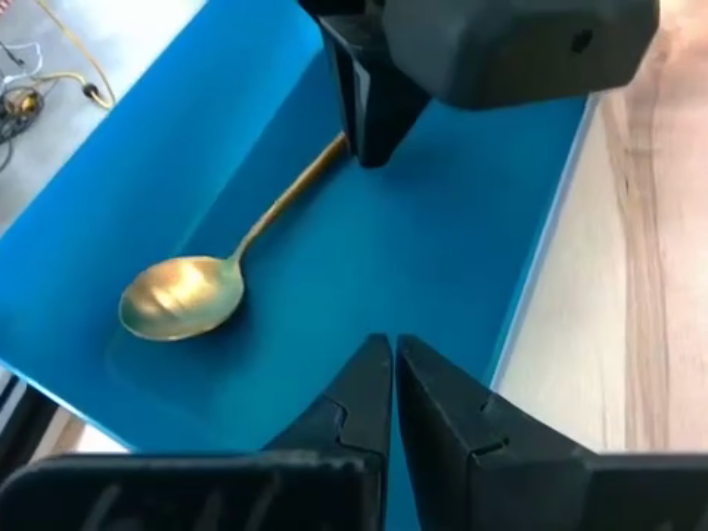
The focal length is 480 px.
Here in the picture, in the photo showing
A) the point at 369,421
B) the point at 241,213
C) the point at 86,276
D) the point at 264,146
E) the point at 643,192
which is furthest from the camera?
the point at 264,146

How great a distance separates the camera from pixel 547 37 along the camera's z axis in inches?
4.24

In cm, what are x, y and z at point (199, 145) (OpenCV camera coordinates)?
(-8.0, -6.2, 24.7)

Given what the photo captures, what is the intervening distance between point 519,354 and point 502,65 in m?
0.101

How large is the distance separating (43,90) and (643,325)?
283.6 cm

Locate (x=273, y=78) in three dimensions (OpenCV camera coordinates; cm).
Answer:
(-4.6, -10.7, 27.5)

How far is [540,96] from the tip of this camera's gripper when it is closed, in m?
0.073

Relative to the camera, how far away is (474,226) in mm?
202

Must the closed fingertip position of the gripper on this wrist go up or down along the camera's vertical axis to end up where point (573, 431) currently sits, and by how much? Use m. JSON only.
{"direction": "down", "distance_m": 0.033}

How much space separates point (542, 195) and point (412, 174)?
2.31 inches

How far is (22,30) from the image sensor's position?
9.146 ft

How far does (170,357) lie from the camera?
0.692 feet

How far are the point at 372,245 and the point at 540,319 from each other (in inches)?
3.00

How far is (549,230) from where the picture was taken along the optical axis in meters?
0.191

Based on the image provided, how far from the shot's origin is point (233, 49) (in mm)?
251

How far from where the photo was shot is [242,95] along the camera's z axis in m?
0.261

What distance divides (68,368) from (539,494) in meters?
0.217

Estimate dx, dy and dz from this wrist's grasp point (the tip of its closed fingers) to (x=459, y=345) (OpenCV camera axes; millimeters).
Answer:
(30, 10, 68)

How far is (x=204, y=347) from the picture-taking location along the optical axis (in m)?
0.209

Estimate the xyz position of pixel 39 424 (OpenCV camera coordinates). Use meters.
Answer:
(-0.139, 0.070, 0.207)

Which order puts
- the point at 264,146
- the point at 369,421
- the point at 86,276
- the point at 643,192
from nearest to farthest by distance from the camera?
1. the point at 369,421
2. the point at 643,192
3. the point at 86,276
4. the point at 264,146

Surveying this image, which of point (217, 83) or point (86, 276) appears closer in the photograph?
point (86, 276)

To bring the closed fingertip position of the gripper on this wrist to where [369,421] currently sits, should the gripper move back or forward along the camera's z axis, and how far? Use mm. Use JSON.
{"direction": "back", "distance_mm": 45}

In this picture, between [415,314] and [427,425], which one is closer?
[427,425]

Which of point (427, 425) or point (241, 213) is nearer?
point (427, 425)

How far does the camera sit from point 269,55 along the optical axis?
270mm

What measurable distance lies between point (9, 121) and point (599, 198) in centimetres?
272.8
